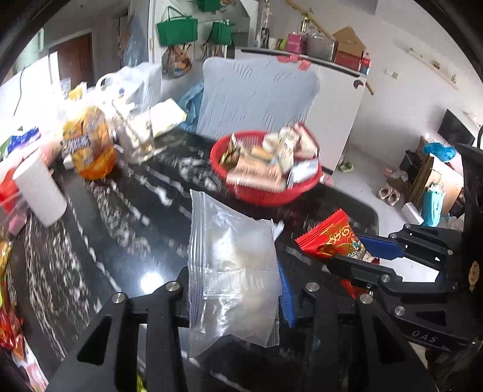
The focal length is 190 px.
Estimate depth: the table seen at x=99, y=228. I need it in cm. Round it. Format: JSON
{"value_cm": 23}
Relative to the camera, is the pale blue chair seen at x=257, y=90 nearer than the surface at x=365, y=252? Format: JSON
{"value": false}
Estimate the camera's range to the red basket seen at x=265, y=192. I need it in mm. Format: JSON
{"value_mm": 236}
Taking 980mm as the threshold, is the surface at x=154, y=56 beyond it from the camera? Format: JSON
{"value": true}
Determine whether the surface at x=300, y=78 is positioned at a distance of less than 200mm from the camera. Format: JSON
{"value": false}
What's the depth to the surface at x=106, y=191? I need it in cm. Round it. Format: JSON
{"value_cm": 29}
